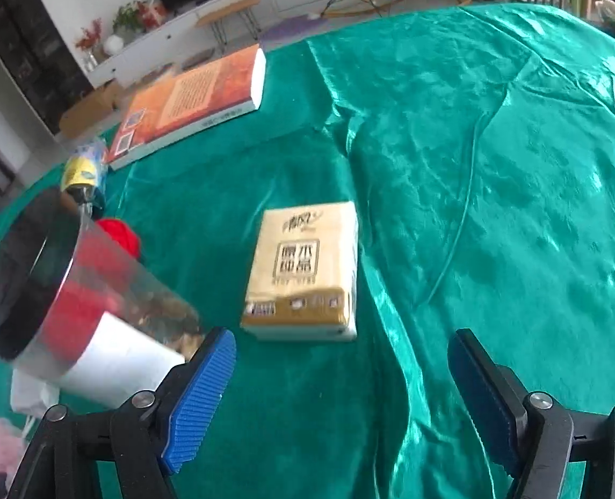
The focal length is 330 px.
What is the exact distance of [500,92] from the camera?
0.719 ft

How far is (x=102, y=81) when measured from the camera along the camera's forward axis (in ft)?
7.61

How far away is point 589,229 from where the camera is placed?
136mm

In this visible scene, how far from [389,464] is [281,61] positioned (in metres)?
0.41

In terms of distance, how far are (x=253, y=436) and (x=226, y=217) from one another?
5.72 inches

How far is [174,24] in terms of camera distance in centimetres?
207.2

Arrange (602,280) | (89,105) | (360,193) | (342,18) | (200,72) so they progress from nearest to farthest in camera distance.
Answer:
(602,280) < (360,193) < (200,72) < (342,18) < (89,105)

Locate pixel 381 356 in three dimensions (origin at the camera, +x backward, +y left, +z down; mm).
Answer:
(-138, -32, 47)

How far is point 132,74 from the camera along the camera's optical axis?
2.34 metres

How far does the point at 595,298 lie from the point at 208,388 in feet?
0.57

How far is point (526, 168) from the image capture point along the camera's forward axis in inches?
6.77

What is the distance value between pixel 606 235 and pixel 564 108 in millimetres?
129

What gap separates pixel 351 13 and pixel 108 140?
199.4 centimetres

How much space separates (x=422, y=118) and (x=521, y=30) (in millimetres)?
249

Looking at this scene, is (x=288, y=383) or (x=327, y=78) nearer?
(x=288, y=383)

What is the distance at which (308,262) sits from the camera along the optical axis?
0.492ft

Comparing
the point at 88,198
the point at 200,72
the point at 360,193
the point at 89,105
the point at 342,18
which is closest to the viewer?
the point at 360,193

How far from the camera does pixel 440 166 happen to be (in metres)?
0.19

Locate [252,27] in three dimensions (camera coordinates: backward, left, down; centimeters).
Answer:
(-214.2, 46.7, -171.6)

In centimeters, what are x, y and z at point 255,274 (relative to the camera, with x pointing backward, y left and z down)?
(-15.5, 2.5, 1.2)

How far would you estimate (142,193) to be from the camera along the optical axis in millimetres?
291

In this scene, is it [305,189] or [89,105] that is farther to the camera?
[89,105]

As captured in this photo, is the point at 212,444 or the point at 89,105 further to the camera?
the point at 89,105
